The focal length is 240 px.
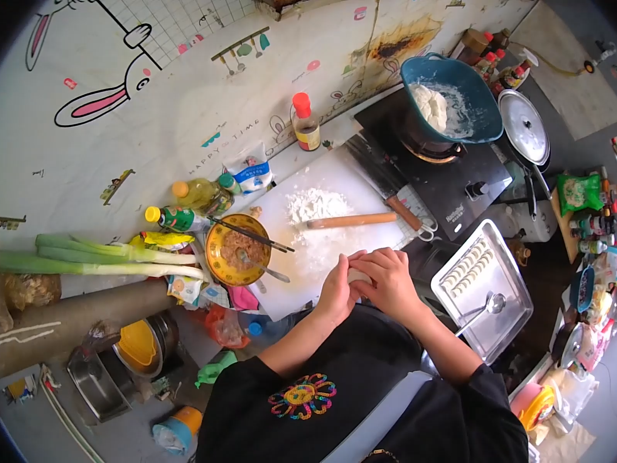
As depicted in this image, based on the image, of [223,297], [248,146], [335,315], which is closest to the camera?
[335,315]

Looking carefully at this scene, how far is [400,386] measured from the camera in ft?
0.82

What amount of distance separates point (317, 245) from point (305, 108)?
0.35m

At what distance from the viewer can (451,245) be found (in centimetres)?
102.4

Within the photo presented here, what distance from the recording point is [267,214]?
66.8cm

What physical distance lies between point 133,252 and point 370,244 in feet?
1.95

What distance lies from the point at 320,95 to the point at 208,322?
110.2cm

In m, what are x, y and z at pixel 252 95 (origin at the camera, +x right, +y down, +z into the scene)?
(-0.109, -0.259, 0.390)

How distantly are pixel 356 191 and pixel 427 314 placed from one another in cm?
39.9

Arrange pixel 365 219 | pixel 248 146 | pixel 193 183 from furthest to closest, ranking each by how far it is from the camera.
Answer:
pixel 365 219, pixel 248 146, pixel 193 183

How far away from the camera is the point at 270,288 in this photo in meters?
0.66

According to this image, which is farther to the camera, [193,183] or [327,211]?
[327,211]

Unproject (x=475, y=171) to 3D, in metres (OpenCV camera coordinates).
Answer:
(0.461, -0.176, 0.526)

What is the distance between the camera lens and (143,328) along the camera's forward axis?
896 millimetres

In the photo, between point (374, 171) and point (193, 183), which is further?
point (374, 171)

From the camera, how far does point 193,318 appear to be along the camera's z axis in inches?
45.30

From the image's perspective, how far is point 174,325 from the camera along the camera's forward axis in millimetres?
897

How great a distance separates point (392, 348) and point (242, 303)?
0.45 metres

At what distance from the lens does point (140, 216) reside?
0.45 metres

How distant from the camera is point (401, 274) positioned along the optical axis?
34.3 centimetres

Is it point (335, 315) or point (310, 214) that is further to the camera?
point (310, 214)

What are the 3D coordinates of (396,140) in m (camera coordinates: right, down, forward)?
(0.230, -0.245, 0.567)

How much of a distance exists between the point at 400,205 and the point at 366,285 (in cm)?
32.6
